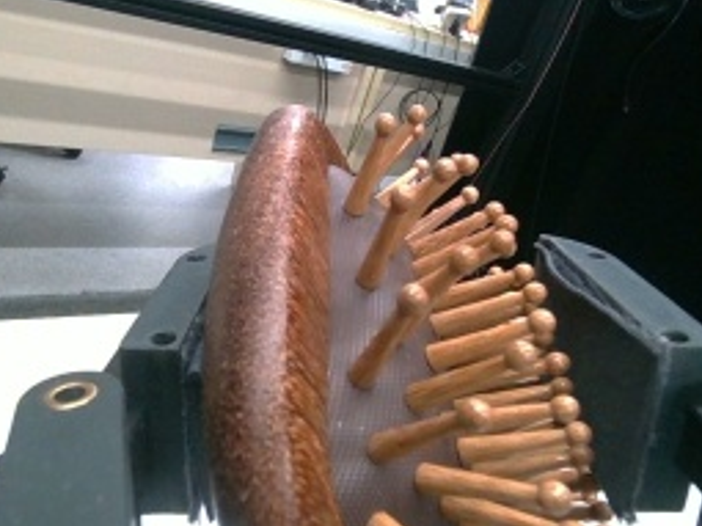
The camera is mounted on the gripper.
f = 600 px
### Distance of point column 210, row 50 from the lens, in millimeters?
1261

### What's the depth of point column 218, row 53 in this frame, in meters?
1.272

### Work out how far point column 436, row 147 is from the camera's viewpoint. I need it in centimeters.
167.9

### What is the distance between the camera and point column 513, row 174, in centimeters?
139.7

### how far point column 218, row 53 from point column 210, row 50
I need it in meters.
0.019

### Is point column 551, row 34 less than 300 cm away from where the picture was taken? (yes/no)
yes

